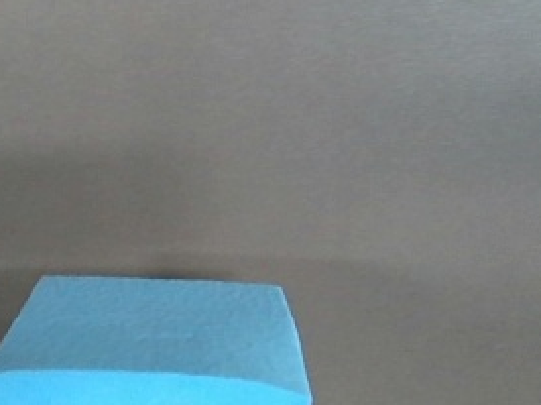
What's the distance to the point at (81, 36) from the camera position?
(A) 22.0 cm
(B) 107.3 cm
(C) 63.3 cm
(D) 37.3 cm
(A) 22.0 cm
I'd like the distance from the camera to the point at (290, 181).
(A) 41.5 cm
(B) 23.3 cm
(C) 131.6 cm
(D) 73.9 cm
(B) 23.3 cm
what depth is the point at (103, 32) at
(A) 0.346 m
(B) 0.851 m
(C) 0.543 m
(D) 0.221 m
(D) 0.221 m
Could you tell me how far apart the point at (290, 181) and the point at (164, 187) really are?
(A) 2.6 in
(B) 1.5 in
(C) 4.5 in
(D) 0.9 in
(B) 1.5 in
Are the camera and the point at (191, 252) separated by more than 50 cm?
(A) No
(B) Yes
(A) No
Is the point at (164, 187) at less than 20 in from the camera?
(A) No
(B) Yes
(B) Yes
